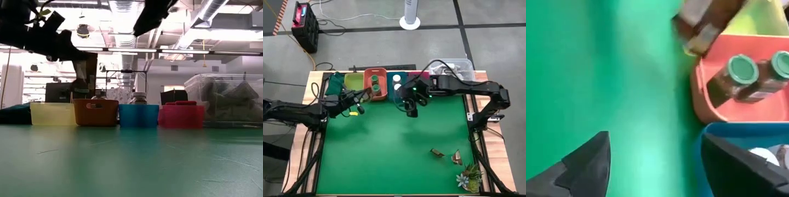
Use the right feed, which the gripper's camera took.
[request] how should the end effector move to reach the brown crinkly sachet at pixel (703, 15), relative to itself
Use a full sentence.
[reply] The move that takes the tool tip to the brown crinkly sachet at pixel (703, 15), in its own frame, is 2.5 in to the right, 2.3 in up and 6.9 in forward.
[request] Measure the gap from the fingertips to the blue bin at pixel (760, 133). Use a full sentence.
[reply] The straight-line distance between the gripper tips and the blue bin at pixel (760, 133) is 12.6 in.
